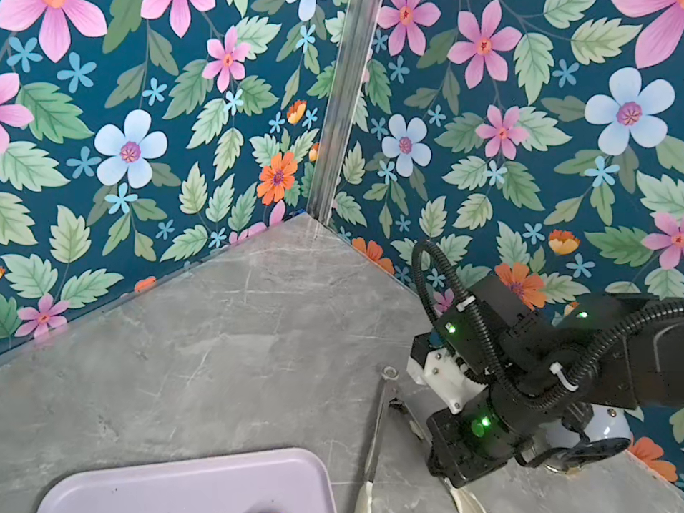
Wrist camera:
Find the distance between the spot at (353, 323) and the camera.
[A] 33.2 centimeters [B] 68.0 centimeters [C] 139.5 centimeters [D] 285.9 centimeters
[B]
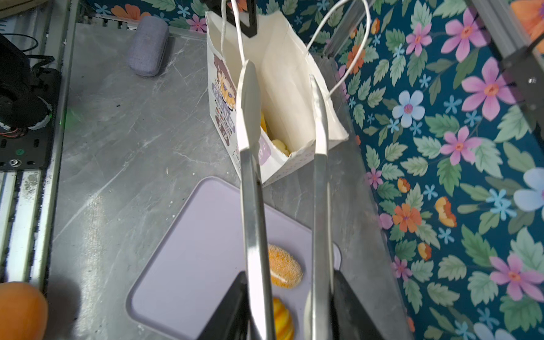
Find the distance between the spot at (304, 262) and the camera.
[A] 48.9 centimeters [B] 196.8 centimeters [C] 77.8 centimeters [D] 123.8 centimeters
[A]
